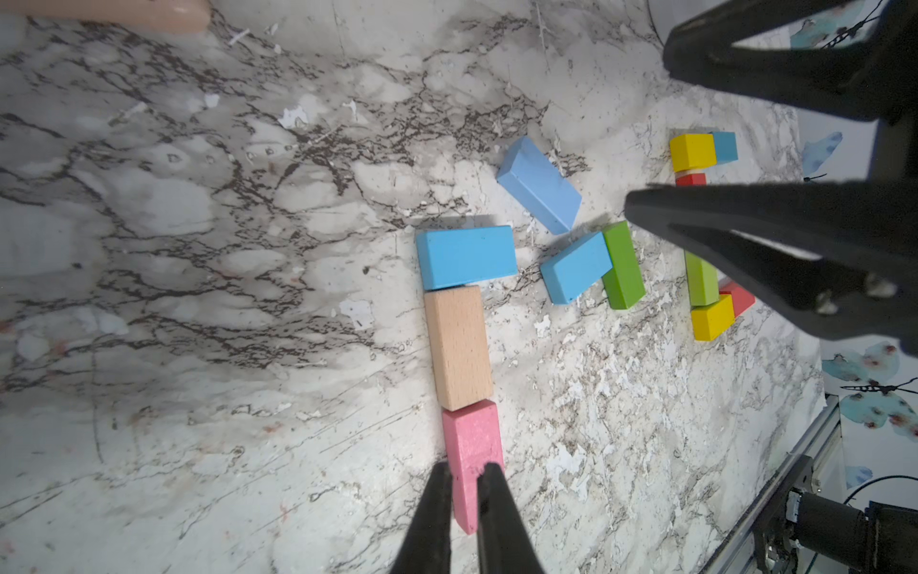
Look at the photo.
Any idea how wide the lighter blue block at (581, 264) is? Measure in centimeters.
3.2 cm
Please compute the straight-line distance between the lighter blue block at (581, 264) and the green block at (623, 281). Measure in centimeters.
4.8 cm
